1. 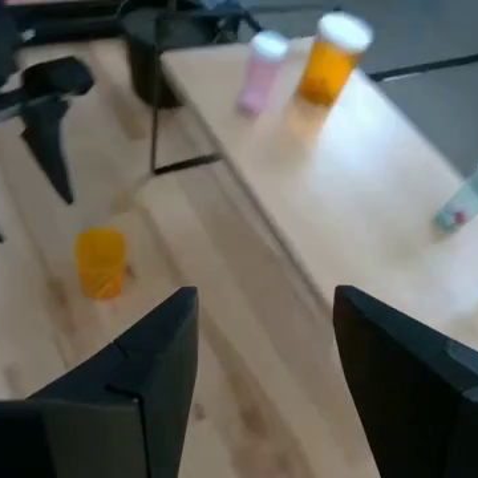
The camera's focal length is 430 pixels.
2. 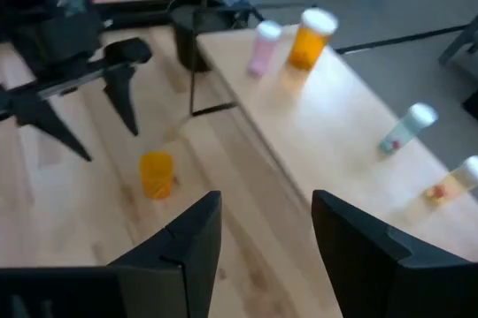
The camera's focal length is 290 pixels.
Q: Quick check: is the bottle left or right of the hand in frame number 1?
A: left
